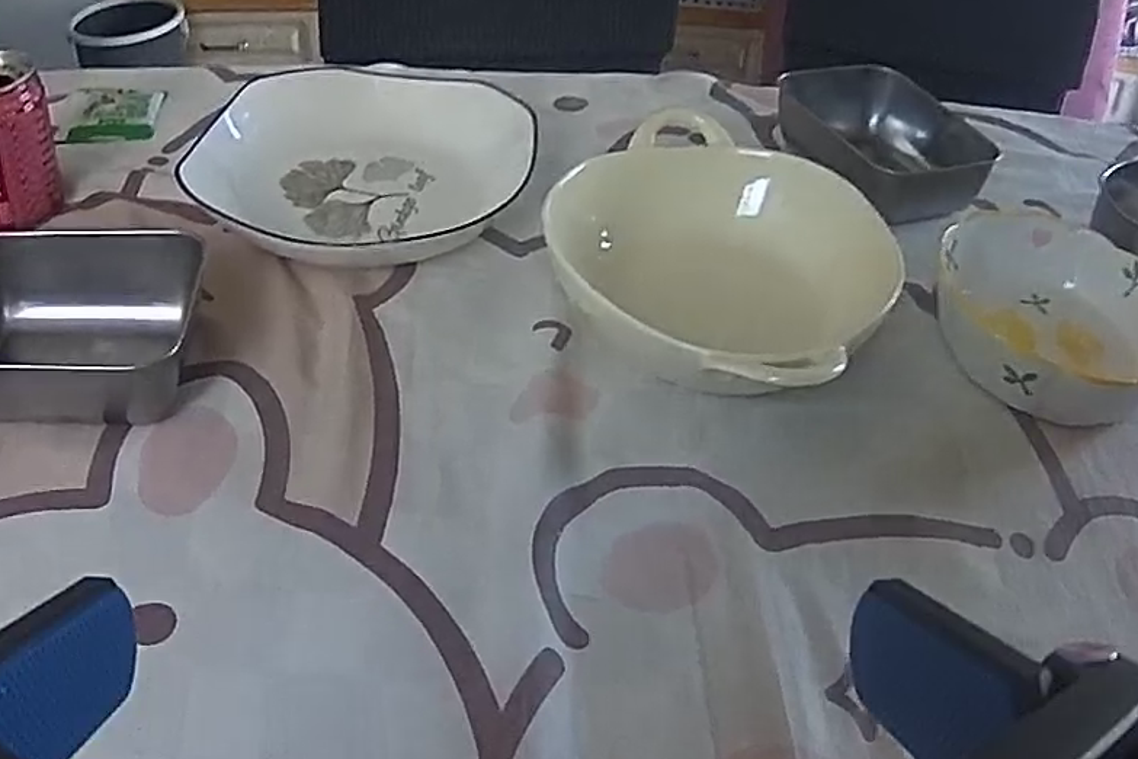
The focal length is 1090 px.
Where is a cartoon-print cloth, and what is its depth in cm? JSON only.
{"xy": [483, 604], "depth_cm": 40.5}
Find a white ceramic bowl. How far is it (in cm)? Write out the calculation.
Location: (321, 163)
Edge pixels: (184, 156), (528, 180)
Size in the image = √((528 - 184)² + (180 - 156)²) = 345 px
True size ≈ 21.1 cm
Depth = focal length × true size / size in the image = 1090 × 21.1 / 345 = 66.7 cm
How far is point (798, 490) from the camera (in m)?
0.456
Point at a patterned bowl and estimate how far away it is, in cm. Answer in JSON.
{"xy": [1057, 320], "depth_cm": 55.5}
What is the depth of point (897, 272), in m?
0.502
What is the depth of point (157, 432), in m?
0.470
